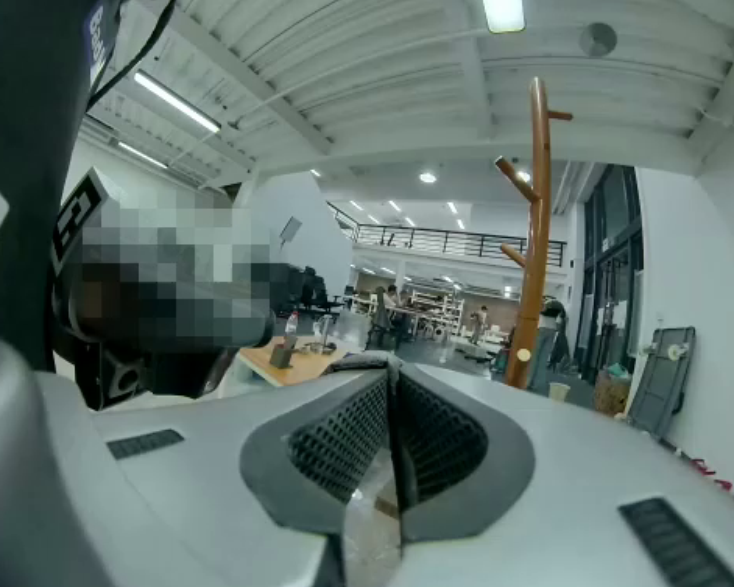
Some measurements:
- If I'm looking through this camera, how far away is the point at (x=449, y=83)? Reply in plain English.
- That's 1.25 m.
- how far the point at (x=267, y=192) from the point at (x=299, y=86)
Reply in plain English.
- Just about 2.15 m.
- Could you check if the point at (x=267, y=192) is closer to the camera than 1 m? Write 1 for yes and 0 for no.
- 0
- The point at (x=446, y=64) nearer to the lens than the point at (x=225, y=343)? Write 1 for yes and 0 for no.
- 0
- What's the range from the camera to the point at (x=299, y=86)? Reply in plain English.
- Maybe 1.48 m.
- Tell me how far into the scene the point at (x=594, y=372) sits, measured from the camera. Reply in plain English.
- The depth is 2.90 m.
